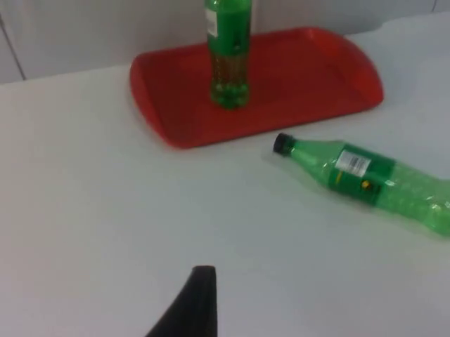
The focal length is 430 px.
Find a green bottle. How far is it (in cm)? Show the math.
Pixel: (347, 168)
Opposite edges: (358, 198), (376, 154)
Apparent size = √((376 - 358)² + (198 - 154)²) = 48 px
Actual size ≈ 5.7 cm
Depth = focal length · actual size / apparent size = 430 · 5.7 / 48 = 51.1 cm
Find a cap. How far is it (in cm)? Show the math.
Pixel: (285, 142)
Opposite edges: (280, 154), (287, 135)
Apparent size = √((287 - 280)² + (154 - 135)²) = 20 px
Actual size ≈ 2.6 cm
Depth = focal length · actual size / apparent size = 430 · 2.6 / 20 = 55.9 cm
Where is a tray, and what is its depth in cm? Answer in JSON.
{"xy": [310, 75], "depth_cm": 72.7}
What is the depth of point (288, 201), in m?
0.535
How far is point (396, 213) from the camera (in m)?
0.509
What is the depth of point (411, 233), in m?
0.504
